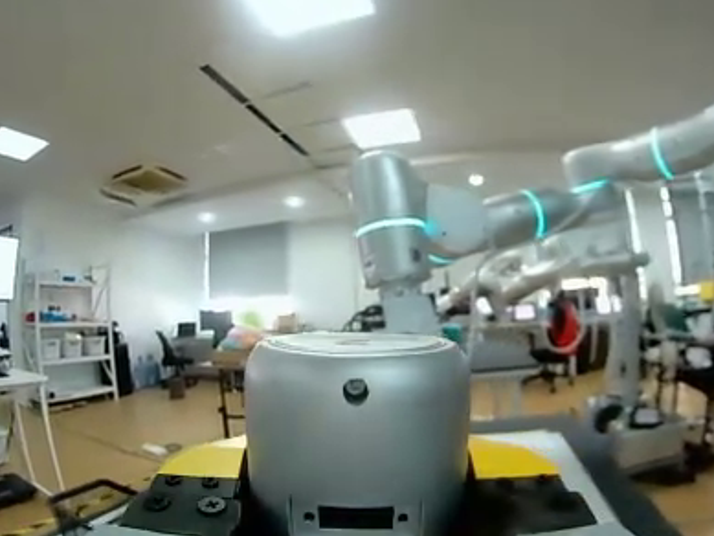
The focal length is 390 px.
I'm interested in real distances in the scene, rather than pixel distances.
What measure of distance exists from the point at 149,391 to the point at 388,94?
471.3 cm

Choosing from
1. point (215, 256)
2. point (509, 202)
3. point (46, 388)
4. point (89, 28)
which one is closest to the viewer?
point (509, 202)

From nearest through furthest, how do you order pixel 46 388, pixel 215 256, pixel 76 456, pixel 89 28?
1. pixel 89 28
2. pixel 76 456
3. pixel 46 388
4. pixel 215 256

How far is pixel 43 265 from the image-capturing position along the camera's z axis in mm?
3615

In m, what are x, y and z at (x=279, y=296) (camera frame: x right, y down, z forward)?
(-1.098, 0.404, 5.464)

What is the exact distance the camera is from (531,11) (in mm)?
1766

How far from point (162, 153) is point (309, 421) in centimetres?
397.0

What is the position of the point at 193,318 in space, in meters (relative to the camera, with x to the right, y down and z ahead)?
(-2.643, 0.809, 5.875)

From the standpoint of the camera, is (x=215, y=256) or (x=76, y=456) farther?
(x=215, y=256)

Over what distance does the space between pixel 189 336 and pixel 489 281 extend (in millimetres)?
5036

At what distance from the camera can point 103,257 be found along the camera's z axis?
14.808 ft

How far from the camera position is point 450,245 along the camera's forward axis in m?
0.566

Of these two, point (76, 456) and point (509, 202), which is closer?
point (509, 202)

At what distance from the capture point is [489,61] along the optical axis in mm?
2328

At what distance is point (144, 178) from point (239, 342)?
109.12 inches

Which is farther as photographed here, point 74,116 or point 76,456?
point 74,116

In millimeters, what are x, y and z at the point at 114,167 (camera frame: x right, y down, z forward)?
(-2591, -1077, 3484)

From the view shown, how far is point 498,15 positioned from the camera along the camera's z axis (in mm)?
1846

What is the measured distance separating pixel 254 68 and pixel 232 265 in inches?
147.15

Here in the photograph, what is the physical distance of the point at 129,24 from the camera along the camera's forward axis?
5.346 feet

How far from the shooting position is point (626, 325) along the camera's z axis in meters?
1.824

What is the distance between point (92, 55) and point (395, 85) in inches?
85.35

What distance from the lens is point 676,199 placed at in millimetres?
3955
